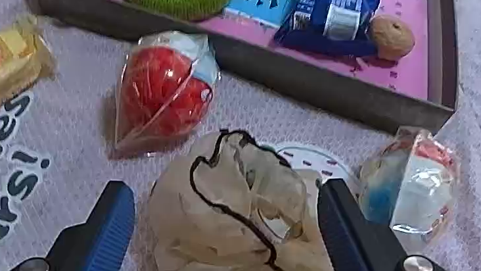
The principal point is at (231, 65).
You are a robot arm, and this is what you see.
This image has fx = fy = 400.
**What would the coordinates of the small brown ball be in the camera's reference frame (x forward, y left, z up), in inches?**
(10.1, -4.3, 1.2)

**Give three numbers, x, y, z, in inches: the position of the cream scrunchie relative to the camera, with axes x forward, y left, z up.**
(5.3, -0.3, -2.1)

